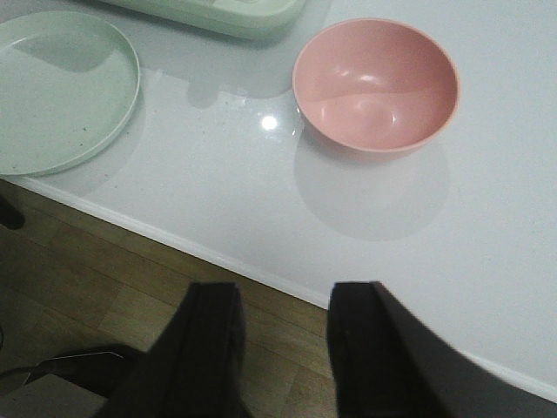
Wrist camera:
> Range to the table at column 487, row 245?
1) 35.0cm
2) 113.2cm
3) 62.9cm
1
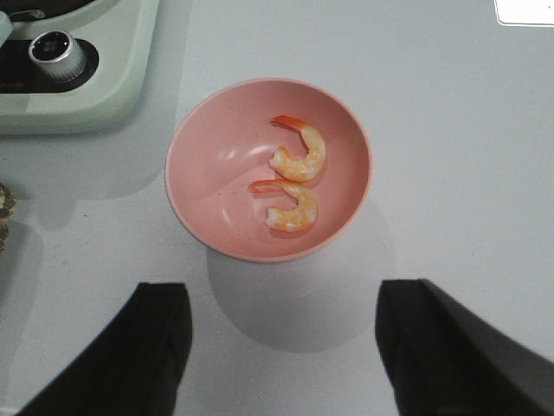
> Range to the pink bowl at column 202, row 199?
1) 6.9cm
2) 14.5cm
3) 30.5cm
3
